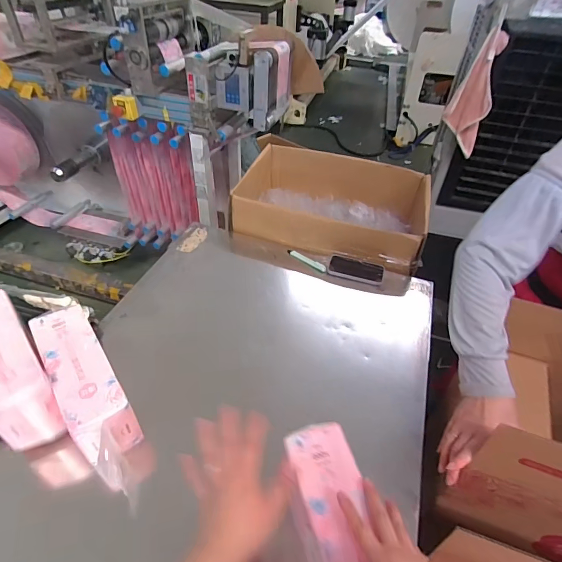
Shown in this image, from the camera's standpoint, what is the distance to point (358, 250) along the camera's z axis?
1.059 m

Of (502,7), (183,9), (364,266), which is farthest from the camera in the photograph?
(183,9)

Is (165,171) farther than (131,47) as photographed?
Yes

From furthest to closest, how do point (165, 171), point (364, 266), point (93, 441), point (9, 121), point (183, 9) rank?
point (9, 121) → point (165, 171) → point (183, 9) → point (364, 266) → point (93, 441)

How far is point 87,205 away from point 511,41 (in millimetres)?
2335

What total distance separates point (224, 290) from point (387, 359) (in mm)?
427

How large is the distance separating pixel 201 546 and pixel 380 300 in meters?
0.714

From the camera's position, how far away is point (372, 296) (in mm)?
981

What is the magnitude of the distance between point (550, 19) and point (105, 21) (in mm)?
1723

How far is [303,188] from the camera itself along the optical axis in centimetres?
145.3

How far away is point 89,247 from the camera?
213.5cm

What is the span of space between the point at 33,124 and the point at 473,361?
2.326m

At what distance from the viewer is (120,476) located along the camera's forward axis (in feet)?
2.049

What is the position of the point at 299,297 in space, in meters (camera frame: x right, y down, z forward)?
(0.045, 0.040, 0.933)

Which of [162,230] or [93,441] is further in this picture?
[162,230]

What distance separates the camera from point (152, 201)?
186.2 centimetres

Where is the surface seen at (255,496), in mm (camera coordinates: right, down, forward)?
(-29, 247, 430)

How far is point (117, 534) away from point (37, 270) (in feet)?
5.757

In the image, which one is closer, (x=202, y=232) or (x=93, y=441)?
(x=93, y=441)

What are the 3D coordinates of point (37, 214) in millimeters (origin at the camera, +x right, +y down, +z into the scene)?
(-1491, -407, 2302)

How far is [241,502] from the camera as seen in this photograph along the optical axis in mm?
420

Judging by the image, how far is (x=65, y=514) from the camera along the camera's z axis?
58.3 cm

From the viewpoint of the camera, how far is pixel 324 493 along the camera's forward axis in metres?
0.498
